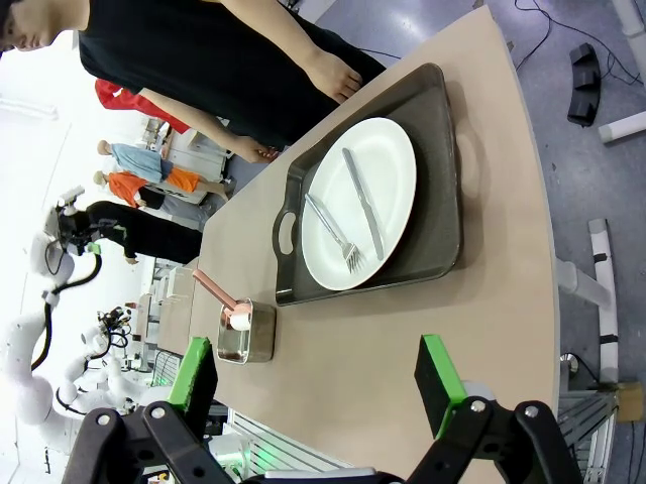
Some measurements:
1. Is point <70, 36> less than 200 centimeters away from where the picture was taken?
No
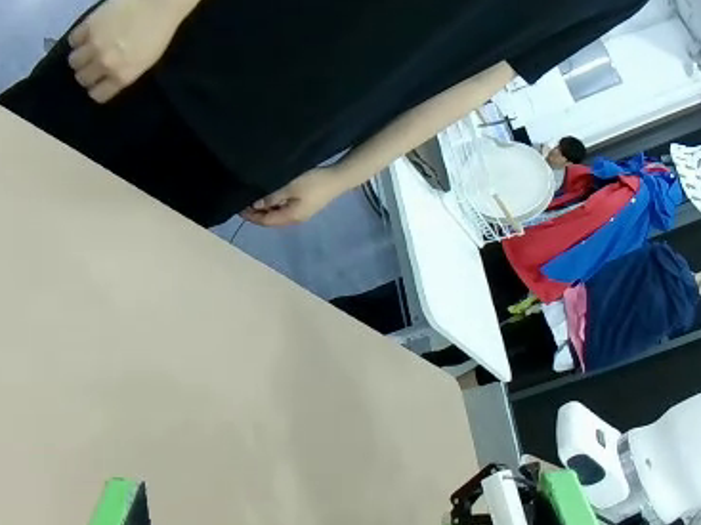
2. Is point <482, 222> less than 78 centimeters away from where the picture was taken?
No
